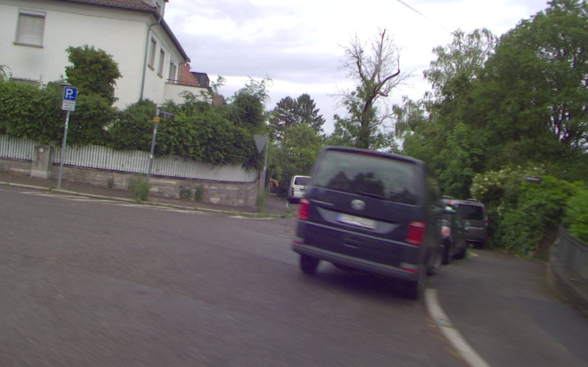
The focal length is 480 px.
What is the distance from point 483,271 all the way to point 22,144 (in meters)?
15.8

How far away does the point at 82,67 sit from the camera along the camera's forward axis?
18.1 metres

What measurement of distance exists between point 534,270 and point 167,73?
22215 mm

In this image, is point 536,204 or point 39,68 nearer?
point 536,204

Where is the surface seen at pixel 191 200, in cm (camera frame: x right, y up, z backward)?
(-391, -58, -1803)

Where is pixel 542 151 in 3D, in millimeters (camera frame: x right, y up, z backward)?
(11186, 1414, -22399)

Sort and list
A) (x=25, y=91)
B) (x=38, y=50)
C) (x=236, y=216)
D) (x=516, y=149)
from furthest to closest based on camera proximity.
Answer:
(x=516, y=149) → (x=38, y=50) → (x=25, y=91) → (x=236, y=216)

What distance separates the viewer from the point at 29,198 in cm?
1092

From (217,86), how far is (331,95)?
21823 millimetres

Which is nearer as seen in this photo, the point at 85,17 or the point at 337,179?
the point at 337,179

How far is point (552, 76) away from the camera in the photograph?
20.6 meters

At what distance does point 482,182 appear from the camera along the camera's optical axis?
20.3 metres

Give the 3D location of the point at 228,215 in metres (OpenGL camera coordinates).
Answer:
(-2.07, -0.93, -14.90)

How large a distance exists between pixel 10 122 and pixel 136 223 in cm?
1046

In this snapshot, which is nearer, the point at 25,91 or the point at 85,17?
the point at 25,91

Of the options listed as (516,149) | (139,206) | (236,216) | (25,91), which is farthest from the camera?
(516,149)

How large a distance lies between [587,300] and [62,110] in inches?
641

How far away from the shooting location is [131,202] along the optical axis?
46.2 feet

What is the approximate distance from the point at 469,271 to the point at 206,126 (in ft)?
36.3

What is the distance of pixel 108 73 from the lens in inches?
712

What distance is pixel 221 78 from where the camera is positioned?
19479 mm

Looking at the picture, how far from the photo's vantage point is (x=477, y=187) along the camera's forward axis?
20.3m

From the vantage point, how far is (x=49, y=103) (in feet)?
55.0
